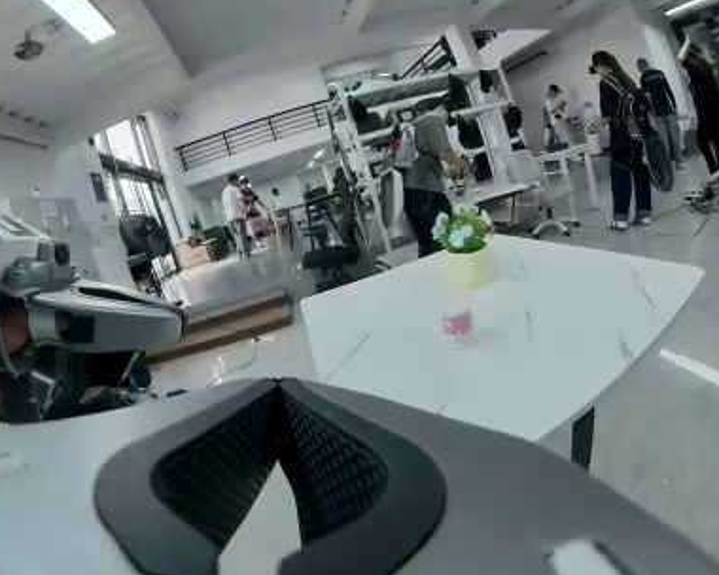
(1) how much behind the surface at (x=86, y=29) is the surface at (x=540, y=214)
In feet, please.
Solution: 7.6
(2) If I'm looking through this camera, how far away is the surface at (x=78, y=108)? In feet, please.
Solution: 5.6
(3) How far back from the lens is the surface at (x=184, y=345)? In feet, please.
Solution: 7.8
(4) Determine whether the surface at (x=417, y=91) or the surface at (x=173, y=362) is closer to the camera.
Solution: surface at (x=173, y=362)
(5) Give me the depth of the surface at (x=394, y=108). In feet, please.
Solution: 8.2
